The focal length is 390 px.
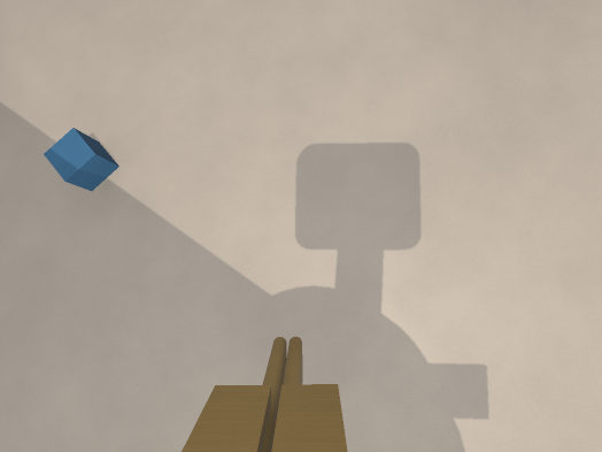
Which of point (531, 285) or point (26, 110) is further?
point (26, 110)

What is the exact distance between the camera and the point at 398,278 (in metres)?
0.175

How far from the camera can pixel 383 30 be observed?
195 mm

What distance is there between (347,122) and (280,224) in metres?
0.060

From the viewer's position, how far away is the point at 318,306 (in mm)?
179

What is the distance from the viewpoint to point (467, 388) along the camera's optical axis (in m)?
0.164

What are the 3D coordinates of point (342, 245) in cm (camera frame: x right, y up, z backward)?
(2.0, -0.9, -18.1)

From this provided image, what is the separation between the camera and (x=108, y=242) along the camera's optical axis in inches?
7.80

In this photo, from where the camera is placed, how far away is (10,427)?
7.49 inches

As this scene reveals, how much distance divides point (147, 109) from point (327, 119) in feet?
0.315

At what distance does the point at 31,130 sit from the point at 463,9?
0.236 metres

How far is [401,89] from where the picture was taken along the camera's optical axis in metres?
0.189

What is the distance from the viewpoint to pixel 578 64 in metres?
0.179

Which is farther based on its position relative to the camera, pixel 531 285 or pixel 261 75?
pixel 261 75

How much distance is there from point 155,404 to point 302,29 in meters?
0.198

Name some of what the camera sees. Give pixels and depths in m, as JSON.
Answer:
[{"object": "cube", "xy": [80, 160], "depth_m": 0.186}]

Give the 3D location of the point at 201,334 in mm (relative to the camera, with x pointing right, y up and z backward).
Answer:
(-46, -50, -184)
